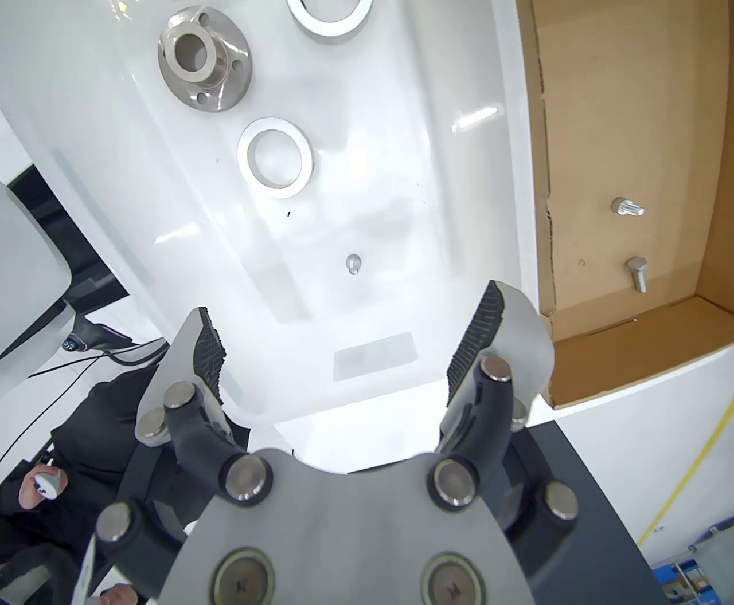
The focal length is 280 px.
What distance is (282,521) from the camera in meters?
0.052

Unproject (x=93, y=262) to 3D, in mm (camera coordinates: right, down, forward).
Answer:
(-553, -69, 577)

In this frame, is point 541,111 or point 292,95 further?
point 292,95

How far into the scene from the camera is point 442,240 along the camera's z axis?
224 mm

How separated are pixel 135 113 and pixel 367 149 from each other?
0.158 metres

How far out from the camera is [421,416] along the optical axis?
0.327m

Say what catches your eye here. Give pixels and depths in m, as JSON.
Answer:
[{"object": "flange", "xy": [205, 55], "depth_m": 0.149}]

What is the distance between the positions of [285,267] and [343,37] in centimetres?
16.2

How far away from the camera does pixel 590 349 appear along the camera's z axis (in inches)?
9.92

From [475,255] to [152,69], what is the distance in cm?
26.6

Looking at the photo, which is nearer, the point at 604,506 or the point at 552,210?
the point at 552,210

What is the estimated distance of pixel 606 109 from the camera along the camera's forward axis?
176 mm

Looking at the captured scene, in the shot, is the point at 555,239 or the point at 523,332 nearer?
the point at 523,332

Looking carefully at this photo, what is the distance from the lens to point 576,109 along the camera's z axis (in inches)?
6.96

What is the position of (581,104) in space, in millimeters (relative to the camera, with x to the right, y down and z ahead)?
(163, -133, 175)

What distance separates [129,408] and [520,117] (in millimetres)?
966

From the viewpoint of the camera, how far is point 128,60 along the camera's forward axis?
16.2 centimetres

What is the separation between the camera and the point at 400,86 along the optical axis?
0.171 metres
